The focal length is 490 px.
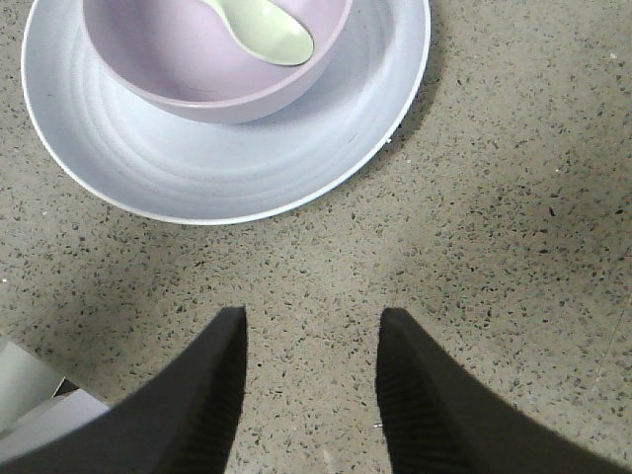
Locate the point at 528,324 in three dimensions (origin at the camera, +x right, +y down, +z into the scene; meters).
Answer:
(0.100, 0.047, 0.234)

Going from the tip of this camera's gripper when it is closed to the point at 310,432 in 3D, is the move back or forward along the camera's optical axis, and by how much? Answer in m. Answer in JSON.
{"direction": "forward", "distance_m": 0.105}

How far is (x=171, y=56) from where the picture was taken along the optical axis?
0.911 ft

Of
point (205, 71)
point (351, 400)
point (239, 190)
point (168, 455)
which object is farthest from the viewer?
point (205, 71)

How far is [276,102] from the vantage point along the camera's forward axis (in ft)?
0.753

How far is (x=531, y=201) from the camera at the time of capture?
0.252m

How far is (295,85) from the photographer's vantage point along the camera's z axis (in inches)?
8.81

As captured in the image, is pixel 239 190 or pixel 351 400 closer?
pixel 351 400

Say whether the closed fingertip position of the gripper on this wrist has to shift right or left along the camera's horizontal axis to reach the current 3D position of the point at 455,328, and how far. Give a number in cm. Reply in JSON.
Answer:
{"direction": "right", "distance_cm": 6.6}

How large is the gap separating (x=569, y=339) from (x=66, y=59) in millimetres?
303

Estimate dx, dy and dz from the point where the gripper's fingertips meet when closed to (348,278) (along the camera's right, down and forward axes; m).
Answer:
(0.015, -0.003, 0.126)

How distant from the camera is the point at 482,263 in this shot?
9.59 inches

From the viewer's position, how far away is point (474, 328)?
0.235 m

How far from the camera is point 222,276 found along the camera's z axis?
9.89 inches

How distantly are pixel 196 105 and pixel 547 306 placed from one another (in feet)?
0.615

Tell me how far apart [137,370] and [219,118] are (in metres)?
0.128

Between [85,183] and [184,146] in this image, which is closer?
[85,183]

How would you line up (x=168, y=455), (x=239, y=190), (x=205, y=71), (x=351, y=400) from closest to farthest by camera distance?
(x=168, y=455) < (x=351, y=400) < (x=239, y=190) < (x=205, y=71)

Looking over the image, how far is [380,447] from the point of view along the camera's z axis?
0.222m

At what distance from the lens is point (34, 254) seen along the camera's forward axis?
26.2cm

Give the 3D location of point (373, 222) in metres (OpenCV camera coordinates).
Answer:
(0.029, -0.001, 0.254)

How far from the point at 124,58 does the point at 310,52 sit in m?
0.096

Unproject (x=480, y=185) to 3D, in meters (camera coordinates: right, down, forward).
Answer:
(0.085, -0.021, 0.257)

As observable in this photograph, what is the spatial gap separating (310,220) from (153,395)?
18.2 cm

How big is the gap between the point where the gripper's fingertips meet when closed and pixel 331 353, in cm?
12.0

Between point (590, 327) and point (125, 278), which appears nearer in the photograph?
point (590, 327)

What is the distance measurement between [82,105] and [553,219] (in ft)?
0.845
